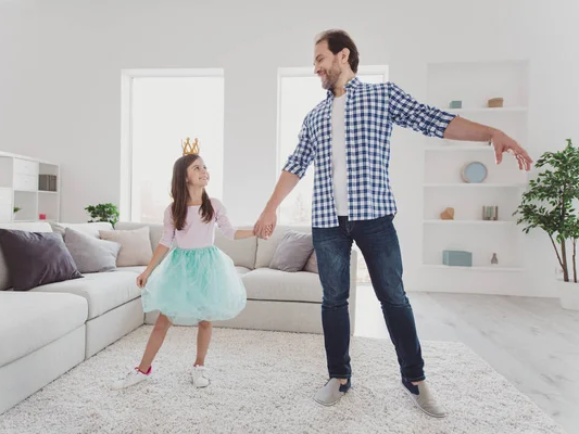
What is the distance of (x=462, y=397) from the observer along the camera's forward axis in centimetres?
199

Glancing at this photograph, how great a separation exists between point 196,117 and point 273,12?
1598 millimetres

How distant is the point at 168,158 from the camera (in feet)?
18.0

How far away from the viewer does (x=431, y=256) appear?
5006 millimetres

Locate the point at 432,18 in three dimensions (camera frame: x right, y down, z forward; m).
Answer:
(1.65, -2.29, 4.89)

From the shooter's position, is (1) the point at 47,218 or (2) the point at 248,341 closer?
(2) the point at 248,341

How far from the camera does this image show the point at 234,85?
5.09 meters

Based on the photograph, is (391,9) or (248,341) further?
(391,9)

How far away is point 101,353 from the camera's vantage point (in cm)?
244

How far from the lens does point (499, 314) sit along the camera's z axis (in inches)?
152

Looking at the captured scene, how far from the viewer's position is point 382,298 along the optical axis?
180 centimetres

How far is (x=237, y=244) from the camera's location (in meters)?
3.67

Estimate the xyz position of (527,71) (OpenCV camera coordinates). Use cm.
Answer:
(270, -166, 485)

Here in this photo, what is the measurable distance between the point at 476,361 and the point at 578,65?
13.2 feet

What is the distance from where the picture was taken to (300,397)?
1.92 meters

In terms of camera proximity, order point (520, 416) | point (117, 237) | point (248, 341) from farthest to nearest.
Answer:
point (117, 237) > point (248, 341) > point (520, 416)

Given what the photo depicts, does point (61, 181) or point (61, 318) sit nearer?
point (61, 318)

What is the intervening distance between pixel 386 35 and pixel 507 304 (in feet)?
10.7

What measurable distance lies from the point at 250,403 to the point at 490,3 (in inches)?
199

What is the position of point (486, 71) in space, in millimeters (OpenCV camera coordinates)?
(2296, -1709, 4978)

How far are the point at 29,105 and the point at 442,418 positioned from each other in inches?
225

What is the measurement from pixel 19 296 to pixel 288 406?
4.67 feet

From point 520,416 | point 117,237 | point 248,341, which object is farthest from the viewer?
point 117,237
